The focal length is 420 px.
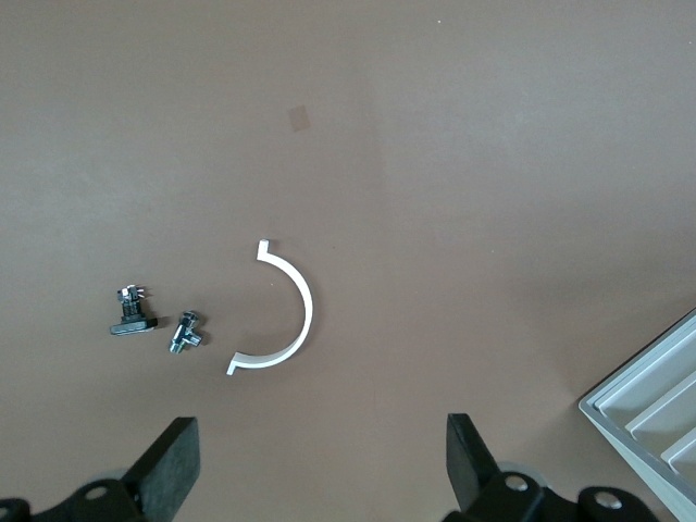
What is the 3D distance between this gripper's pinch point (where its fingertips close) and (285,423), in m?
0.489

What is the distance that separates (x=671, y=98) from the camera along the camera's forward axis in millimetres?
543

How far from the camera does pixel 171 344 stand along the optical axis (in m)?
0.593

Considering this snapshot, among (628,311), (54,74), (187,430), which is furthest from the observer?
(628,311)

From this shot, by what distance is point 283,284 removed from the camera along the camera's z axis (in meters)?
0.581

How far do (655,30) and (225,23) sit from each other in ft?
1.778

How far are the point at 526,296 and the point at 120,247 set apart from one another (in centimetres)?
56.4

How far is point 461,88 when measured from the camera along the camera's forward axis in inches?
21.27

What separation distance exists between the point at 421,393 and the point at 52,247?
21.70 inches

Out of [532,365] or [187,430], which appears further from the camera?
[532,365]

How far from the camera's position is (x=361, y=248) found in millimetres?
574

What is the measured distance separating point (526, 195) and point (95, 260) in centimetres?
59.3

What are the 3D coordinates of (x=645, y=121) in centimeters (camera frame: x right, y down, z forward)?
(38.6, -19.0, 54.8)

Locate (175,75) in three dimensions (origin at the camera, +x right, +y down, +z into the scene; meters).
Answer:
(-0.225, -0.243, 0.535)

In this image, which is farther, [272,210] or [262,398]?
[262,398]

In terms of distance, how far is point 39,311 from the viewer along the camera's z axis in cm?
58.5

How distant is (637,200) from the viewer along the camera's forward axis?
56.5 centimetres

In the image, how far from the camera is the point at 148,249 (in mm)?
571

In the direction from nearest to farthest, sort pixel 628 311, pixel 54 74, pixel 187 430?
1. pixel 187 430
2. pixel 54 74
3. pixel 628 311

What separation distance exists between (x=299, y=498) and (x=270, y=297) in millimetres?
316

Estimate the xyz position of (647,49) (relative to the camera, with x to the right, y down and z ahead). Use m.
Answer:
(0.377, -0.276, 0.533)

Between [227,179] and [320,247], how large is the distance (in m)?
0.151

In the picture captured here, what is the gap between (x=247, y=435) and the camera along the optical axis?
61.8cm

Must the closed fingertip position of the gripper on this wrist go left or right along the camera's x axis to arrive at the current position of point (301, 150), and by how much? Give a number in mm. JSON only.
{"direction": "left", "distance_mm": 55}

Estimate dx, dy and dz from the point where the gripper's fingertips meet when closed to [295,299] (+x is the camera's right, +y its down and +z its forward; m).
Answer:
(-0.067, -0.015, 0.420)

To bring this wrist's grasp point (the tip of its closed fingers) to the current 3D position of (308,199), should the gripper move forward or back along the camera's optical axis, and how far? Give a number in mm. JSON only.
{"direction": "forward", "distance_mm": 398}
